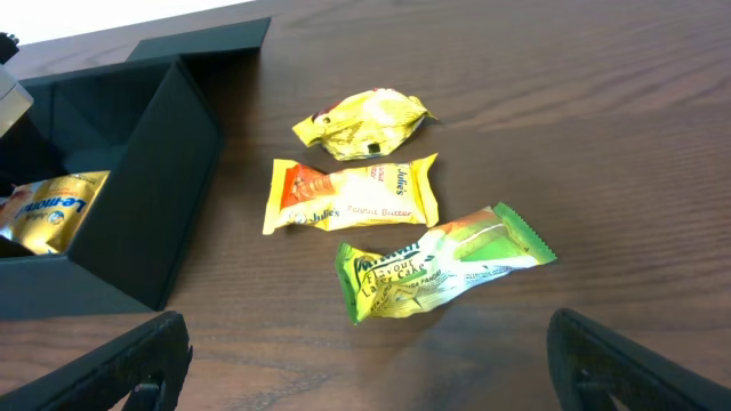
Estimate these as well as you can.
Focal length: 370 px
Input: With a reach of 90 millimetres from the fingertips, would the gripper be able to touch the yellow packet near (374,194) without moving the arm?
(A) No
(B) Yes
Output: (A) No
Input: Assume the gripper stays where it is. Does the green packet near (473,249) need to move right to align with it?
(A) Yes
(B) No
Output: (B) No
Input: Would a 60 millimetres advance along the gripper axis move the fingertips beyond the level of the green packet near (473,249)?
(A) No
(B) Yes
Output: (A) No
